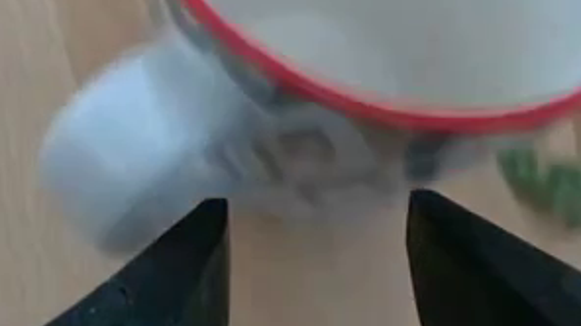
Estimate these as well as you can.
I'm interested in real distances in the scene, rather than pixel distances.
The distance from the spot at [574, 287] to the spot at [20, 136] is 159 mm.
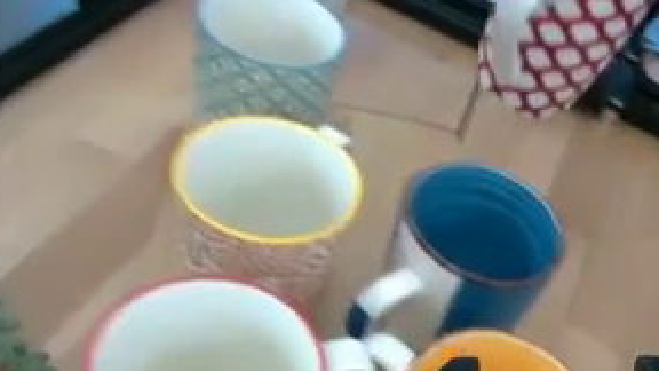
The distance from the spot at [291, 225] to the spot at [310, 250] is 59 mm.
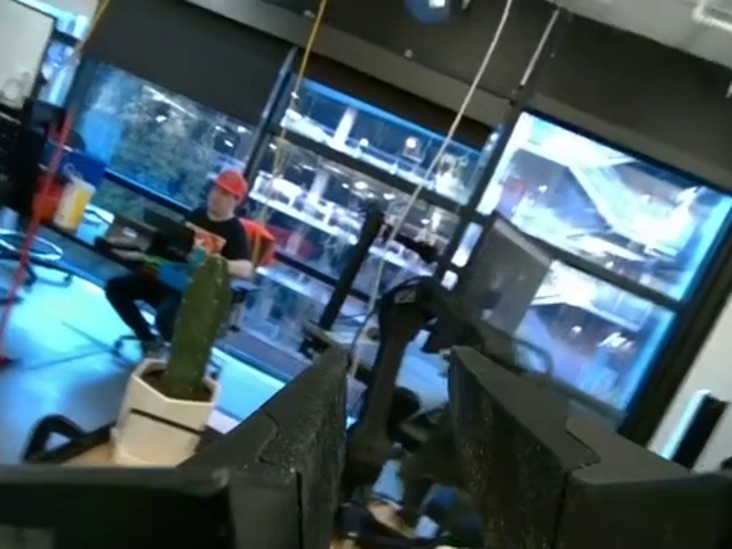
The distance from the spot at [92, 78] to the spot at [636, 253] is 4174 mm.
